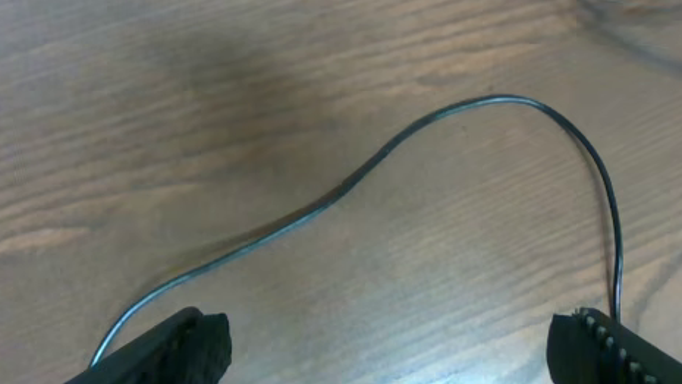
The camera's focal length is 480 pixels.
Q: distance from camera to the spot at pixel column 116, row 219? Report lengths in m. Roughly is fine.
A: 0.33 metres
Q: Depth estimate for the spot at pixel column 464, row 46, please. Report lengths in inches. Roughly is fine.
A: 14 inches
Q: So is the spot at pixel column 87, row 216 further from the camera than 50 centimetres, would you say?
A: No
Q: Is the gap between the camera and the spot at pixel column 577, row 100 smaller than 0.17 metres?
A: No
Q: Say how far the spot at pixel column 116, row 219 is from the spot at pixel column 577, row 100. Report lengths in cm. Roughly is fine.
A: 33 centimetres
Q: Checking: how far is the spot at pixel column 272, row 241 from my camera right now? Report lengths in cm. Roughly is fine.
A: 32 centimetres
